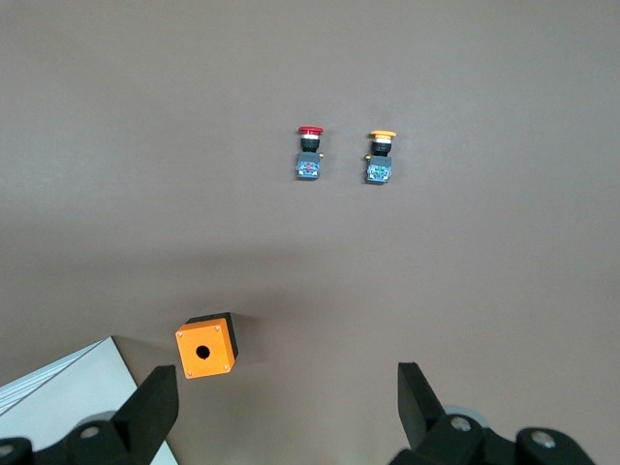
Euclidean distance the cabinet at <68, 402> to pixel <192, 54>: 525 millimeters.
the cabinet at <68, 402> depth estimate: 488 millimeters.
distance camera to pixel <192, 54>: 578 millimeters.
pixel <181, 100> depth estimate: 587 millimeters.
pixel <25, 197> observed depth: 609 millimeters.
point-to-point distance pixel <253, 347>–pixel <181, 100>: 419 millimeters.
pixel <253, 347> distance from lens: 635 millimeters.
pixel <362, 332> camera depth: 629 millimeters.
